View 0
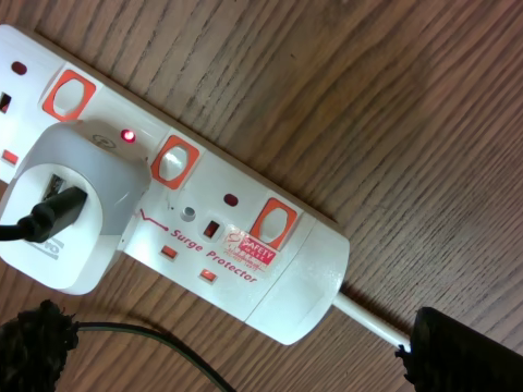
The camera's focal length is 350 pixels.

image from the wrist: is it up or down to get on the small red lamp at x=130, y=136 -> I'd say up.
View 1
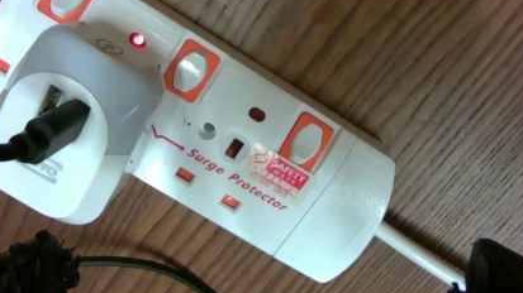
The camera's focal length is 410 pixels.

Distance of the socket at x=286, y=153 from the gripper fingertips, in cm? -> The gap is 7.3 centimeters.
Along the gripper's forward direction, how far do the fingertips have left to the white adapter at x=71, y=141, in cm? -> The white adapter at x=71, y=141: 4.1 centimeters.
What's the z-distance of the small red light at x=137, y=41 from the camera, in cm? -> Depth: 15.7 centimeters.
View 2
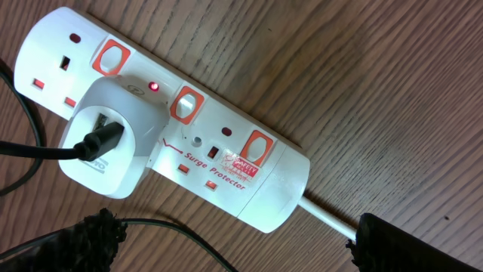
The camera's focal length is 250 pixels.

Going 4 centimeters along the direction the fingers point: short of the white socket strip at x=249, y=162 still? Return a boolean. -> true
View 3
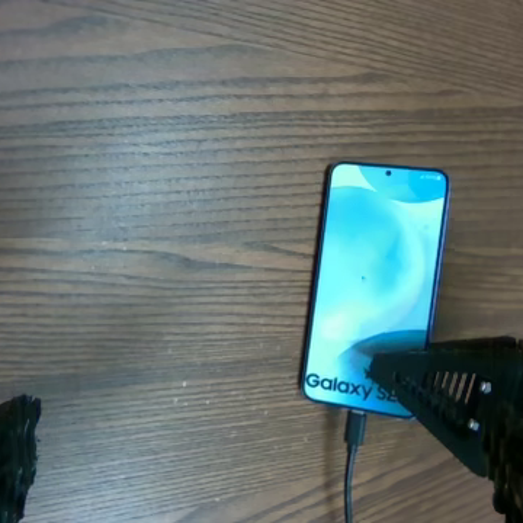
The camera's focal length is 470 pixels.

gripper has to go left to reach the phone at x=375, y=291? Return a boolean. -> false
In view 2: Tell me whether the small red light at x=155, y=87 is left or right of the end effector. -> I'm going with left.
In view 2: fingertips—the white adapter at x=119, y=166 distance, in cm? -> approx 7.8 centimeters
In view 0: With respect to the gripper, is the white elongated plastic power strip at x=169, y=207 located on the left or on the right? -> That's left.
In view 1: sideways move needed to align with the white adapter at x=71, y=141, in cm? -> Roughly 6.3 centimeters to the left.
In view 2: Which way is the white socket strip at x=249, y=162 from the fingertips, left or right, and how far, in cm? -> For the white socket strip at x=249, y=162: 0.6 centimeters to the right.
